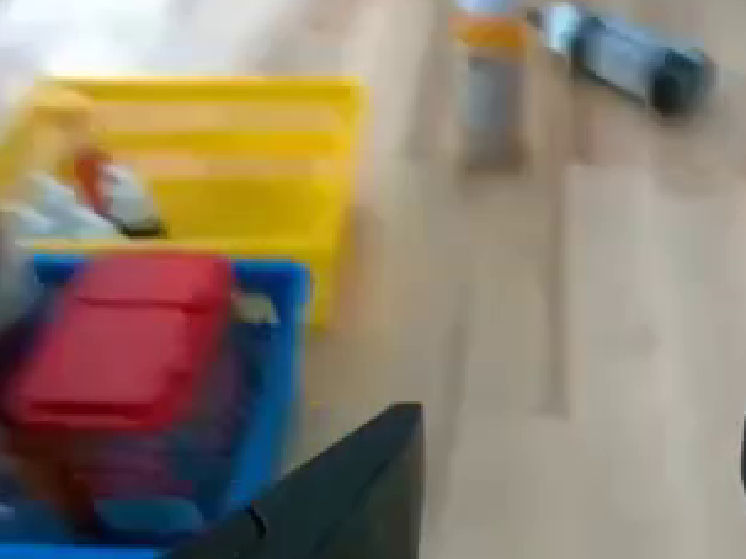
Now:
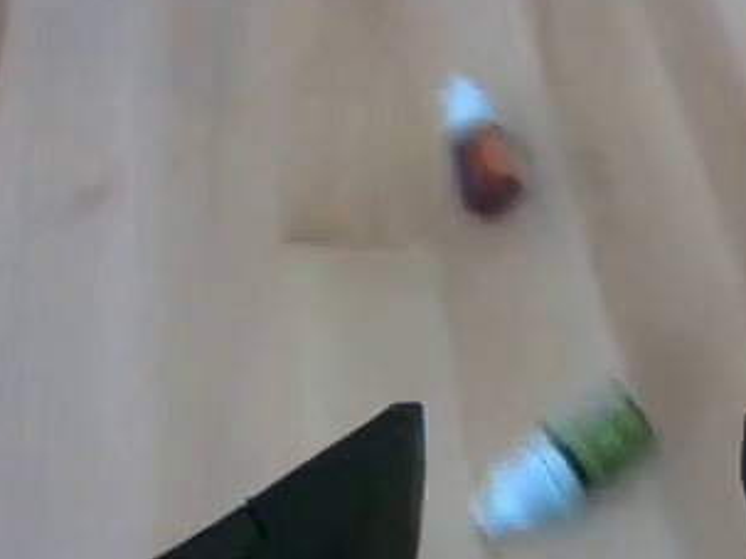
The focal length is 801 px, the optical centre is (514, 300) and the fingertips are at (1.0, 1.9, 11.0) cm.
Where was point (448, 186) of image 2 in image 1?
out of view
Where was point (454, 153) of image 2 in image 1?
out of view
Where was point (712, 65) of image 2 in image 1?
out of view
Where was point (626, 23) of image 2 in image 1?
out of view
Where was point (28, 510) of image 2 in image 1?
[631, 558]
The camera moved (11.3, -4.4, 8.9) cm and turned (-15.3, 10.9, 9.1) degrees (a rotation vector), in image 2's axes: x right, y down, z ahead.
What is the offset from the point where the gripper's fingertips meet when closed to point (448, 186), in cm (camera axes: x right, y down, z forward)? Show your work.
Match in image 1: out of view, so can't triangulate
Estimated depth ≈ 25.0 cm
Right of the camera = (x − centre x) × depth / focal length = (448 − 514) × 25.0 / 801 = -2.1 cm
Down from the camera = (y − centre y) × depth / focal length = (186 − 300) × 25.0 / 801 = -3.6 cm
Offset = (right, down, depth) − fingertips = (-2.1, -3.6, 25.0) − (1.0, 1.9, 11.0) = (-3.1, -5.5, 14.0) cm
Would closing now pinch that exact spot? no
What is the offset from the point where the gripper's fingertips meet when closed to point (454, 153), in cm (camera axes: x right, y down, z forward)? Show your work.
Match in image 1: out of view, so can't triangulate
Estimated depth ≈ 24.6 cm
Right of the camera = (x − centre x) × depth / focal length = (454 − 514) × 24.6 / 801 = -1.8 cm
Down from the camera = (y − centre y) × depth / focal length = (153 − 300) × 24.6 / 801 = -4.5 cm
Offset = (right, down, depth) − fingertips = (-1.8, -4.5, 24.6) − (1.0, 1.9, 11.0) = (-2.8, -6.4, 13.6) cm
Would closing now pinch that exact spot? no
